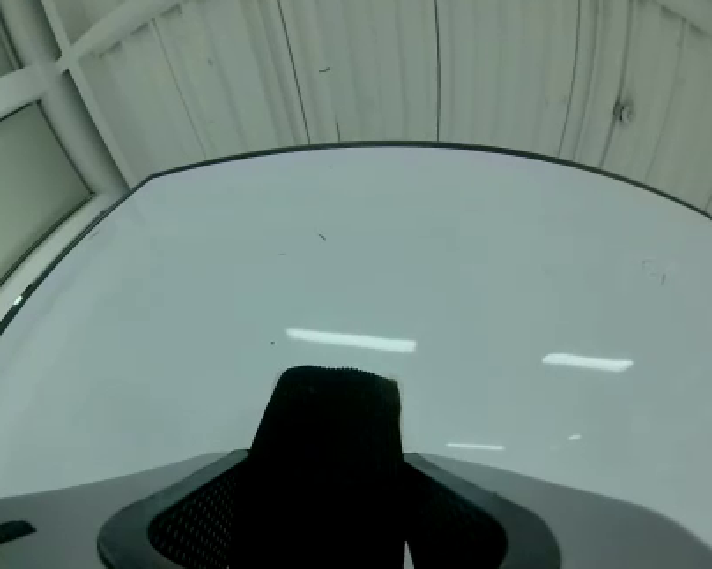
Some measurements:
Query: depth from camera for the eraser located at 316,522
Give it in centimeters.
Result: Roughly 7.1 centimeters from the viewpoint.
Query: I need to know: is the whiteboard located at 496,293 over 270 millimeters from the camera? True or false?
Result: False
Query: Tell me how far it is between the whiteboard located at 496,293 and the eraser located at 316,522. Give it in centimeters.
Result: Somewhere around 16.3 centimeters.
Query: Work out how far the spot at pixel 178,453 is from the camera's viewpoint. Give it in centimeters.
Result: About 9.7 centimeters.
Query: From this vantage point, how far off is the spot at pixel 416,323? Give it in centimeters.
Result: 15.3 centimeters from the camera.
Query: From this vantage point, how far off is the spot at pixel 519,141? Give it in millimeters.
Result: It's roughly 1398 millimeters from the lens.
